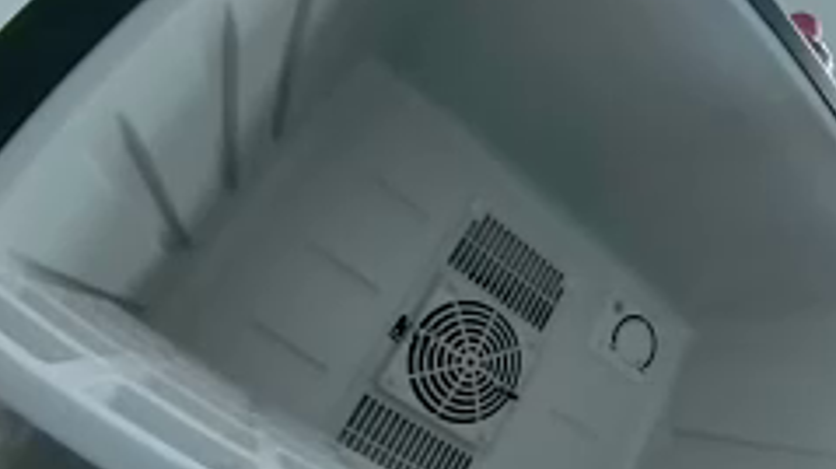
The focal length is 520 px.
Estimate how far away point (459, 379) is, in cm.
32.7
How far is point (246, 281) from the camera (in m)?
0.281
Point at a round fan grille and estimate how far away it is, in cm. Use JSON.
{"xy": [459, 362], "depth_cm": 32.8}
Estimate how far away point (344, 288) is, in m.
0.306
